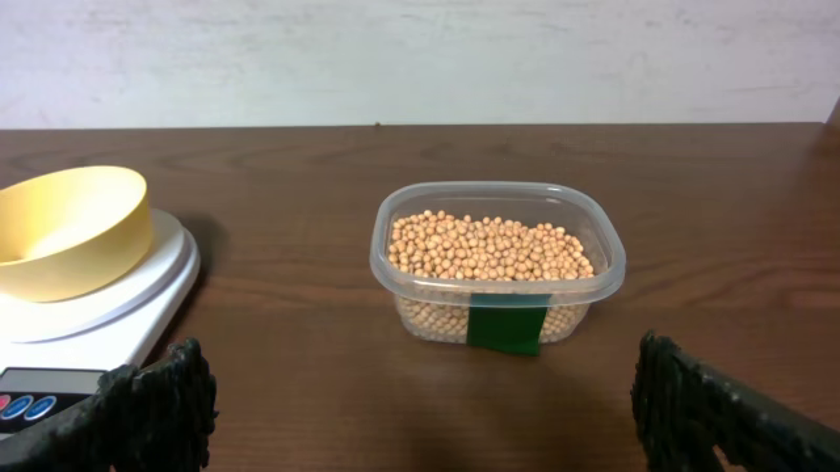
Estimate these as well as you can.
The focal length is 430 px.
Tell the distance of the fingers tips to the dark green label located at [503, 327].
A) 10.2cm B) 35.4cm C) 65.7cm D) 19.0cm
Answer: D
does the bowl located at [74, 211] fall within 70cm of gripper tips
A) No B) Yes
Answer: B
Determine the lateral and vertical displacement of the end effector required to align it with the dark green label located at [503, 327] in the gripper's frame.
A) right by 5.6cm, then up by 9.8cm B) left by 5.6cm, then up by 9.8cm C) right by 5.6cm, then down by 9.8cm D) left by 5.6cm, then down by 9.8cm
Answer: C
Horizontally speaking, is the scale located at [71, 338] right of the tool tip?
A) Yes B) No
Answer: B
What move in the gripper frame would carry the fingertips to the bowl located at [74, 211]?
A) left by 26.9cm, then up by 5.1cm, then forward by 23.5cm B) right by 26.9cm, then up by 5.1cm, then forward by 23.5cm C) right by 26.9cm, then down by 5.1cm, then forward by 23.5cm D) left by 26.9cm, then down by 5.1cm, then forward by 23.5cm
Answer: D
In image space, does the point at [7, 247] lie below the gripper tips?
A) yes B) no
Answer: B
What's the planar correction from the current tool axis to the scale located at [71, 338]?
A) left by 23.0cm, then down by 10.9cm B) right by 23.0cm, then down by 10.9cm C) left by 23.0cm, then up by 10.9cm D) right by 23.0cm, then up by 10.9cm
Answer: A
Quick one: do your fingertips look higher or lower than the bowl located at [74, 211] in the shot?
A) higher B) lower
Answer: B
